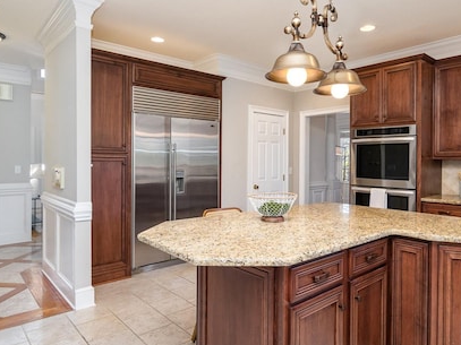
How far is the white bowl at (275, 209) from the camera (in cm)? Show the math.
Edge pixels: (248, 197), (296, 197)
Actual size ~ 29.8 cm
Size in the image = 296 - 248 = 48 px
Focal length ~ 340 px
Depth = focal length * actual size / size in the image = 340 * 29.8 / 48 = 211.1 cm
